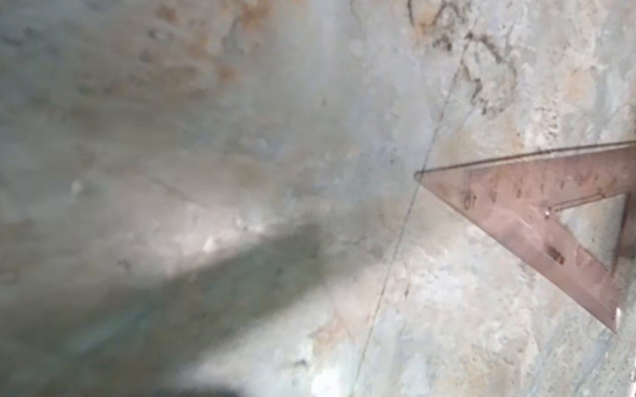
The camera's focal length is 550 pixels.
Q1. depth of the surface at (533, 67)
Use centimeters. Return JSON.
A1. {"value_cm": 12.4}

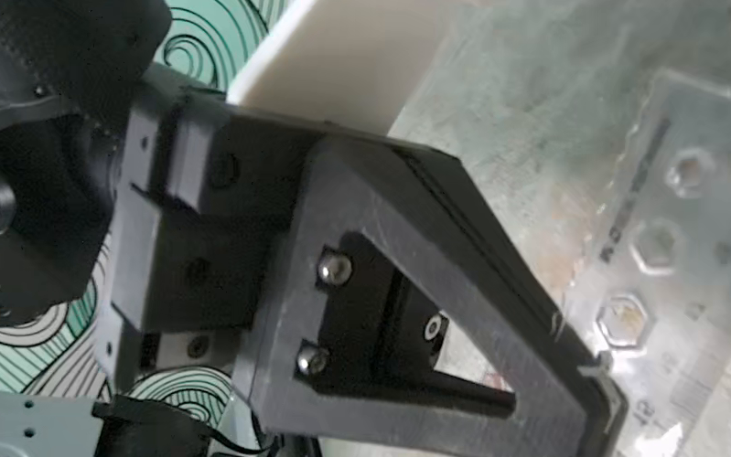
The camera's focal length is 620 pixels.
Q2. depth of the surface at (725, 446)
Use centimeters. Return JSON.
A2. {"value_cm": 17.6}

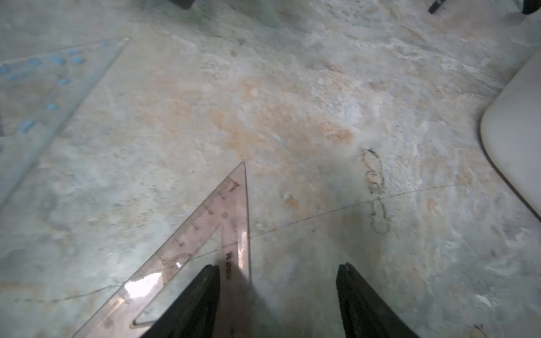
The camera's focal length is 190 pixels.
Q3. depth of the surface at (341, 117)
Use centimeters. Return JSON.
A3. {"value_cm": 14.7}

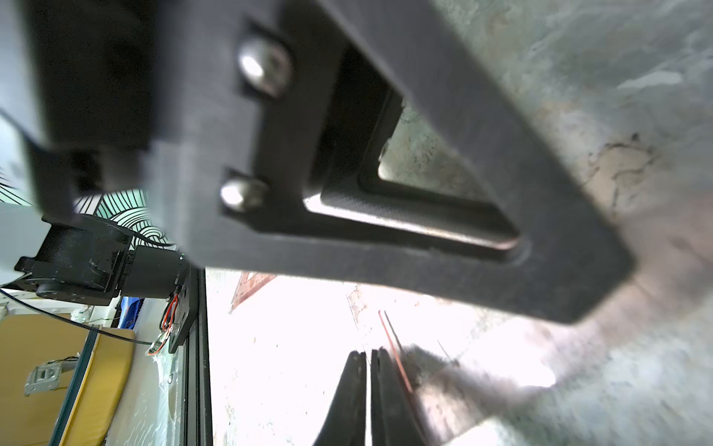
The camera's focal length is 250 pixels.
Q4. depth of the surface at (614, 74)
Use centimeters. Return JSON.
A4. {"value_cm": 6.9}

